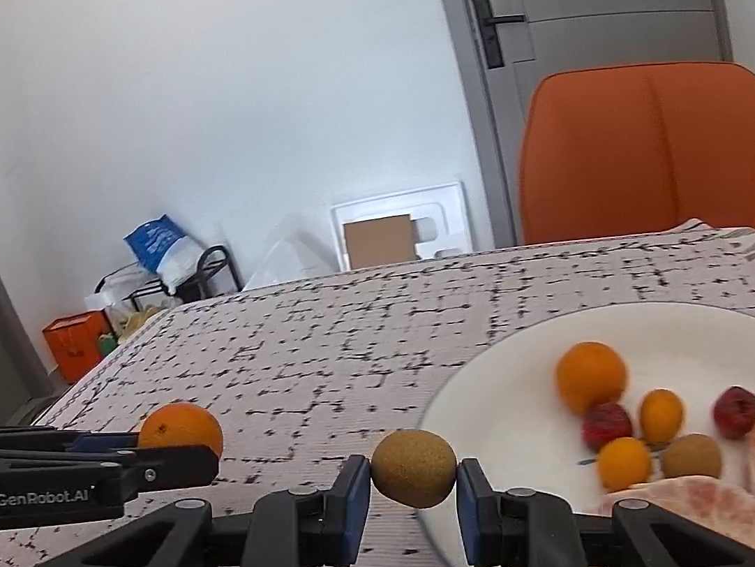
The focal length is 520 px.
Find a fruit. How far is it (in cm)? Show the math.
Position in the image: (589, 372)
Edge pixels: (558, 390), (622, 360)
Size in pixels = sqrt((622 - 558)^2 + (390 - 360)^2) = 71 px
Real size ≈ 3.6 cm
Depth = focal length * real size / size in pixels = 520 * 3.6 / 71 = 26.4 cm
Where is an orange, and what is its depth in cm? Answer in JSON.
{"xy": [178, 423], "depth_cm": 21.9}
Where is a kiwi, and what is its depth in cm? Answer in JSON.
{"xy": [694, 454], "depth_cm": 18.9}
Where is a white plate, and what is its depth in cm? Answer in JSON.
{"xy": [500, 413], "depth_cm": 25.7}
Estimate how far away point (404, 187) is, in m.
1.705
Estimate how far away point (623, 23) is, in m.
1.278
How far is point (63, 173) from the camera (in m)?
1.874
